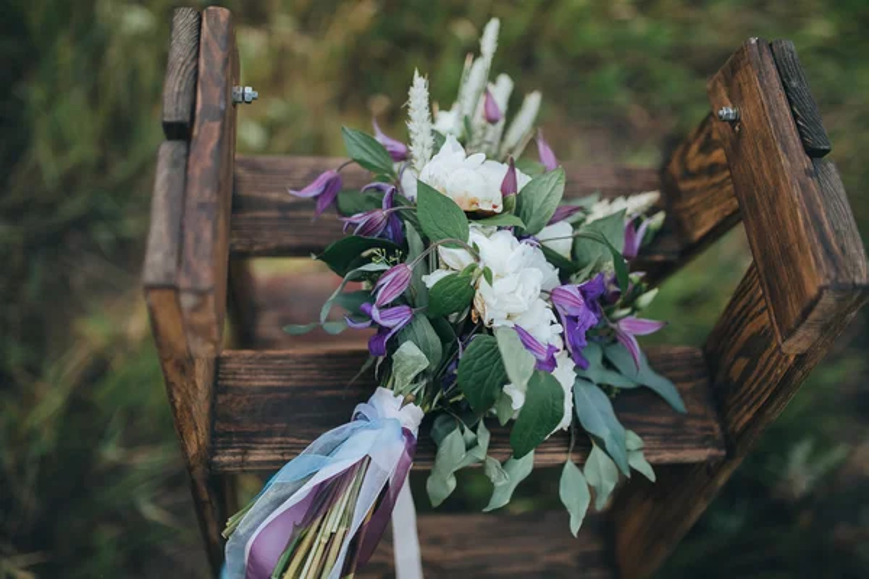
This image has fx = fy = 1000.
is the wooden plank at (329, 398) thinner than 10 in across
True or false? True
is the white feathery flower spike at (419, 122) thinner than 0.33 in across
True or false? False
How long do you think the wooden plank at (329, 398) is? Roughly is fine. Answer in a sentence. I'd put the wooden plank at (329, 398) at 17 in.
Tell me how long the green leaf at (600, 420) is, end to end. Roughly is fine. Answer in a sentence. I'd guess 4 in.
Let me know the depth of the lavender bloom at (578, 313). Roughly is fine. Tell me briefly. Estimated at 31 in.
